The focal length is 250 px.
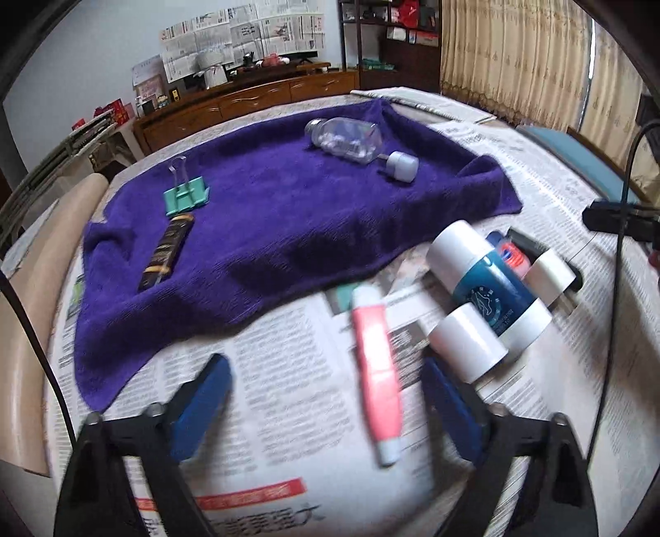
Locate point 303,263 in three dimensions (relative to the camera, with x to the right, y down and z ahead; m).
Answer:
(-0.012, -0.012, 0.130)

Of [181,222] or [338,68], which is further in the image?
[338,68]

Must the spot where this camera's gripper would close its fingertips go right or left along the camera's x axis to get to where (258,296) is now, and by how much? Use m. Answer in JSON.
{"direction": "left", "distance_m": 0.036}

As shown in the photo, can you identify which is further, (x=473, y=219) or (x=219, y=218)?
(x=219, y=218)

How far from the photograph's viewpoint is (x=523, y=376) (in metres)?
0.10

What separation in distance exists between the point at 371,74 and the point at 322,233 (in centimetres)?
244.0

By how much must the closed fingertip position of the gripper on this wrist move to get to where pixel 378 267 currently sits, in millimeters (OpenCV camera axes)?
(31, -46, 17)

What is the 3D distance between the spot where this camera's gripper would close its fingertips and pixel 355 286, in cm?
4.2

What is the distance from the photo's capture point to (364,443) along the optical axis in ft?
0.32

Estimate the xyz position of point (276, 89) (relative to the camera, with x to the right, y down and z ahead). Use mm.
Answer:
(-382, -1510, 1471)

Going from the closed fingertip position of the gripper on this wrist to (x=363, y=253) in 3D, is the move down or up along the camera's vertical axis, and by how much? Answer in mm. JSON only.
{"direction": "up", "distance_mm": 54}

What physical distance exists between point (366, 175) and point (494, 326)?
6.51 inches

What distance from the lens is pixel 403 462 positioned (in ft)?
0.30

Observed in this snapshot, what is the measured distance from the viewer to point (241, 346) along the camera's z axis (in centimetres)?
12.9

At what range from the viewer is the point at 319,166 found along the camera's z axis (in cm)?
22.2

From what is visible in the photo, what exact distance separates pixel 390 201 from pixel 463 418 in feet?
0.37

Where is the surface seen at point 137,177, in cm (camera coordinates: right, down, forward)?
(-21.7, -12.7, 21.2)

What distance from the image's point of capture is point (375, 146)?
0.21 meters

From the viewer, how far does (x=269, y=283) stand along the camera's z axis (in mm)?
129

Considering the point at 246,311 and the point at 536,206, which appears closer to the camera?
the point at 246,311

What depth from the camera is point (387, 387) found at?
0.10m

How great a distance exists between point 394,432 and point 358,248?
9.3 cm

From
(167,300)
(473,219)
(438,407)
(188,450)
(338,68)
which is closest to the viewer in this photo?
(188,450)

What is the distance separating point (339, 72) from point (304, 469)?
2351mm

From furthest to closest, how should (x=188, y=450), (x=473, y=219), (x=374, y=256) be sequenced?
(x=473, y=219), (x=374, y=256), (x=188, y=450)

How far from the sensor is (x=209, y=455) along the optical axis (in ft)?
0.31

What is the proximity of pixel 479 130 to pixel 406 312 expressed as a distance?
0.37 m
